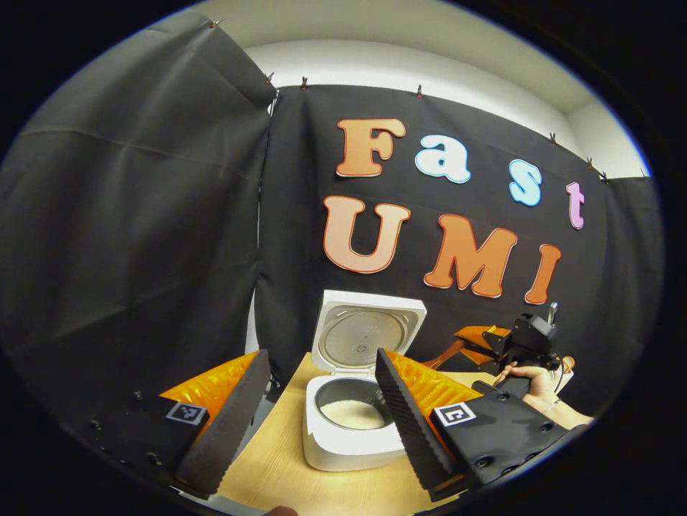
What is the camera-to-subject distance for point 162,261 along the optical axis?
44.3cm

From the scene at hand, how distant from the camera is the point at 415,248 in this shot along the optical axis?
0.836 m

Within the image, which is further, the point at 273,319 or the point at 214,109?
the point at 273,319

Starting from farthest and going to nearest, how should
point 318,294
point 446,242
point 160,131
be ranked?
point 318,294, point 446,242, point 160,131

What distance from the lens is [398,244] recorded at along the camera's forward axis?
0.848 meters

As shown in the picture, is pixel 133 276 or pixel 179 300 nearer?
pixel 133 276

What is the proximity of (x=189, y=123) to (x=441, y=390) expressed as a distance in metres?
0.752

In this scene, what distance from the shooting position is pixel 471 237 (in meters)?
0.781

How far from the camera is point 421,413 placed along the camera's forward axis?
0.073 meters

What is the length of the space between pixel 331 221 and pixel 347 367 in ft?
1.978

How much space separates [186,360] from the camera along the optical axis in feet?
1.774

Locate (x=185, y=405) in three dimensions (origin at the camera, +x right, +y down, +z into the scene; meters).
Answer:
(-0.063, 0.069, 0.058)

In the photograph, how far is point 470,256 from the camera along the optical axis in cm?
79.0

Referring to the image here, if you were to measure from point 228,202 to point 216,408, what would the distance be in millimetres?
772

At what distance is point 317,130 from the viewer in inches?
33.68

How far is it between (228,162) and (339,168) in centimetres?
43.2

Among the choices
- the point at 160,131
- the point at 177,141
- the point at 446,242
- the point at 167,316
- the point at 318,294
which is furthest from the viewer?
the point at 318,294

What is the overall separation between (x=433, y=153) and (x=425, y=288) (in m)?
0.608

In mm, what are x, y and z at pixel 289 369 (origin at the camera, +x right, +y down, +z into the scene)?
(-271, 665, 1049)

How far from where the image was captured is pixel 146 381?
35.3 centimetres

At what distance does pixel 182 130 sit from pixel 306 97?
2.334 feet

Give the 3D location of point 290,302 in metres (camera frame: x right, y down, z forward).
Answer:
(-0.236, 0.227, 1.000)

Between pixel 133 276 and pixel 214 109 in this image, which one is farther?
pixel 214 109
